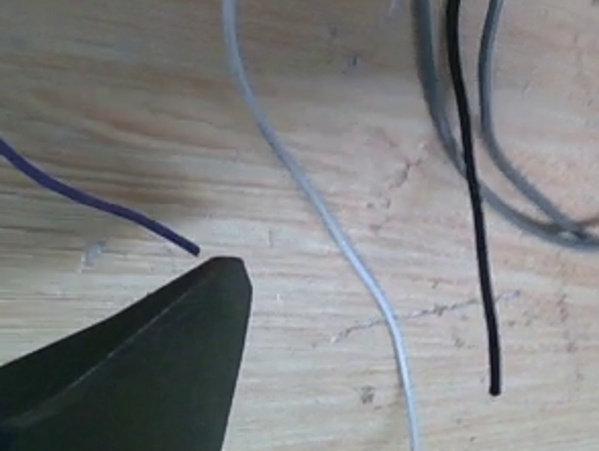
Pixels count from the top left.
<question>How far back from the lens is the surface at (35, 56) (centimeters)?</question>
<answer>15.0 cm</answer>
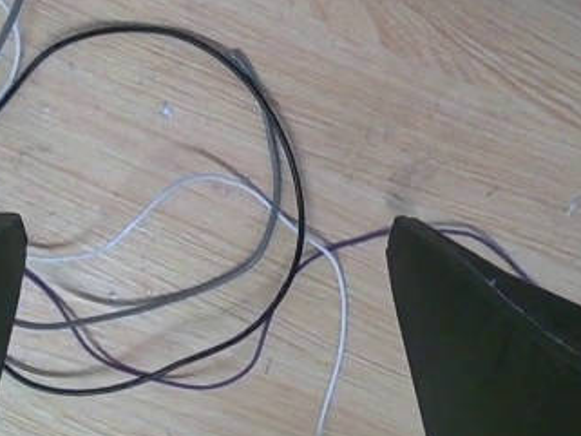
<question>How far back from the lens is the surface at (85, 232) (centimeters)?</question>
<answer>28.7 cm</answer>
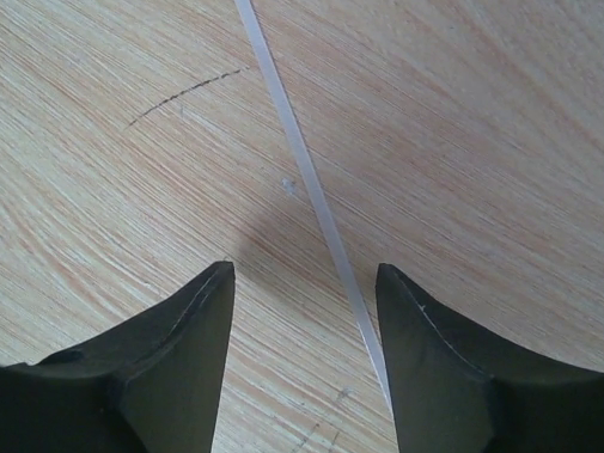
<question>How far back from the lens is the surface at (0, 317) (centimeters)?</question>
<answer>17.2 cm</answer>
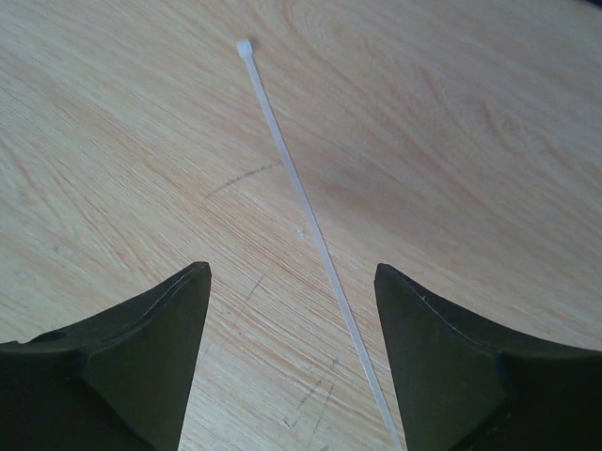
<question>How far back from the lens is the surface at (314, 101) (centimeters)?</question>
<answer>20.2 cm</answer>
